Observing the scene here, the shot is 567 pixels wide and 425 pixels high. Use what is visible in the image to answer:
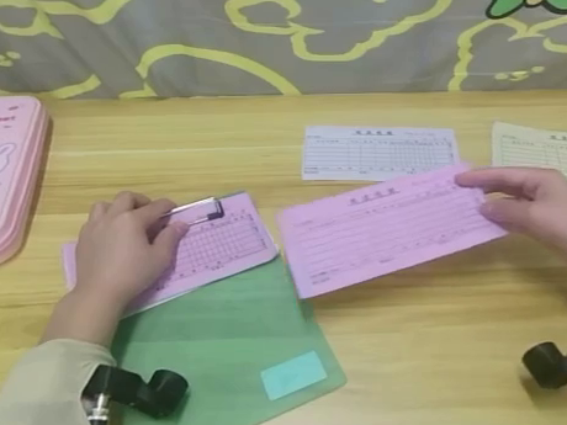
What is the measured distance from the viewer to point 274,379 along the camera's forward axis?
1.468 ft

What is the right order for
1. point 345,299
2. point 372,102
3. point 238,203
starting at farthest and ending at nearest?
point 372,102
point 238,203
point 345,299

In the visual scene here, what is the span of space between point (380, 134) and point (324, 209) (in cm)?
17.8

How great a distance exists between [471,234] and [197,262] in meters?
0.23

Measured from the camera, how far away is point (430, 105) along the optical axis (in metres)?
0.64

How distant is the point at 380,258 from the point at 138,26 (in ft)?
1.20

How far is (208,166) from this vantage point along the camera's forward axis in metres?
0.60

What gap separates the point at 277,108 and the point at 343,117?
8.0 cm

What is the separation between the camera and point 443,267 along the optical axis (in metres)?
0.50

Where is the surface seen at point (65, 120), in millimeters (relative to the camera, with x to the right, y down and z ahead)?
(-246, -117, 663)

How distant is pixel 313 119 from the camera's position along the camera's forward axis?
0.64 metres

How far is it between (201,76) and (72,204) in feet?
0.69

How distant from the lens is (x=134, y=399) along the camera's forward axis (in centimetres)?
41.6

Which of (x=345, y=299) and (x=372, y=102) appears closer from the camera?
(x=345, y=299)

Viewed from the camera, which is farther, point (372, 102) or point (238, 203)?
point (372, 102)

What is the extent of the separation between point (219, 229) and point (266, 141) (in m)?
0.14

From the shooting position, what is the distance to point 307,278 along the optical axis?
1.478 feet

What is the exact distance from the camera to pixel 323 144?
2.000ft

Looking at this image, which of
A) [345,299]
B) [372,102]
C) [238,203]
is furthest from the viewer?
[372,102]

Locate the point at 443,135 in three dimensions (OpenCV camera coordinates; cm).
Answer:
(17.4, -9.2, 60.9)

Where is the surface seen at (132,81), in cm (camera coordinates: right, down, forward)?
(-17.0, -16.3, 64.3)

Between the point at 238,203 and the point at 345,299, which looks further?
the point at 238,203

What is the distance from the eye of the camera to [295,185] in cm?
57.8
